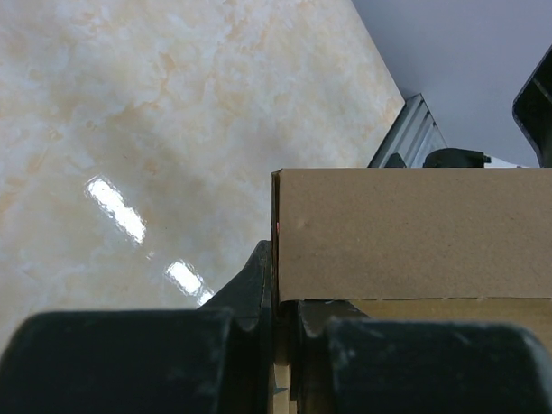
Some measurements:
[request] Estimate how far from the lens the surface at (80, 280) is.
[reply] I'd estimate 26.9 cm.
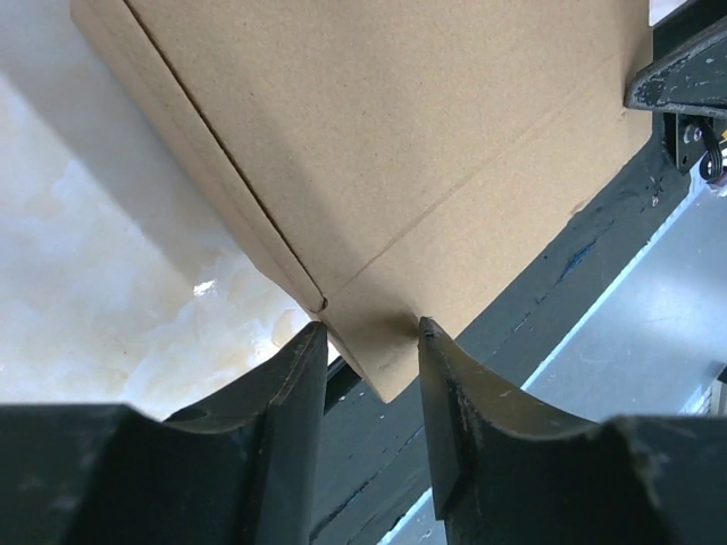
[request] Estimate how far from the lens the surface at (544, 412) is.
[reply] I'd estimate 7.3 cm.
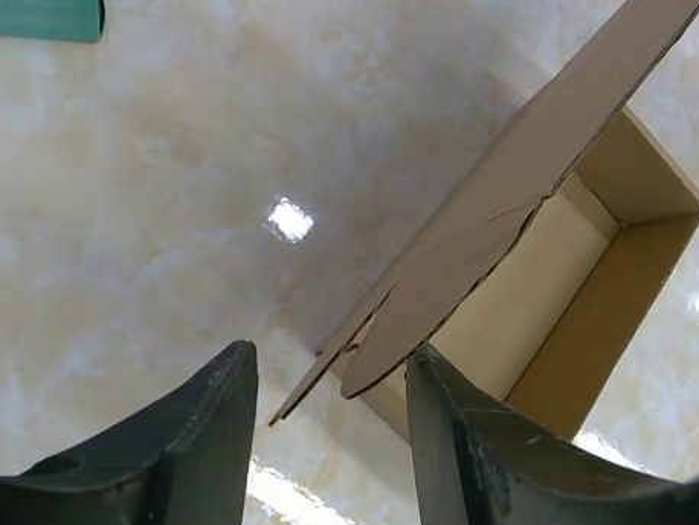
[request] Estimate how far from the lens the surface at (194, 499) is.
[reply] I'd estimate 8.2 cm.
